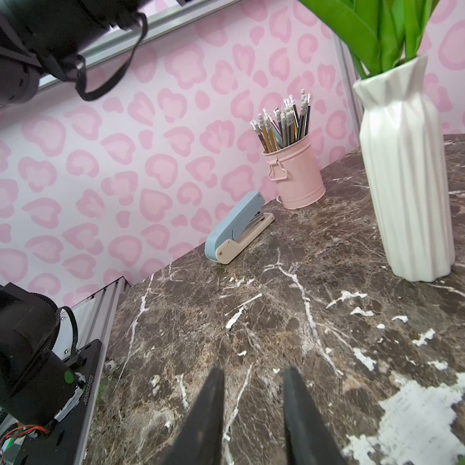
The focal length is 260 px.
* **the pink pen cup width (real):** 90mm
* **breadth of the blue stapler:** 63mm
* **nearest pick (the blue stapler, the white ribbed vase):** The white ribbed vase
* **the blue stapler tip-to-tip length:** 145mm
